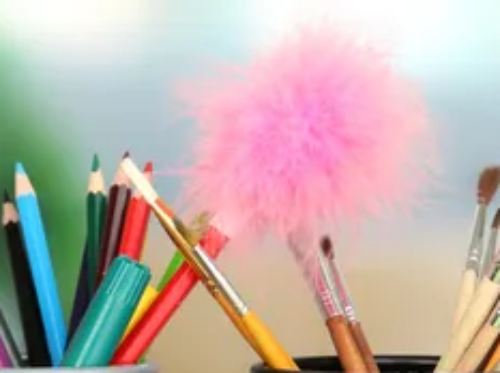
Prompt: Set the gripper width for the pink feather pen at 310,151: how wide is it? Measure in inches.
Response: 2.8 inches

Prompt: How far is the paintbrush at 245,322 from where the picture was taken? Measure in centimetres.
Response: 81.5 centimetres

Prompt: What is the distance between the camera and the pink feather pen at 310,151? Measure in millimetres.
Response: 811 millimetres

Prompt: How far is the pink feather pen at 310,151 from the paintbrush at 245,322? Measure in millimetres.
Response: 55 millimetres

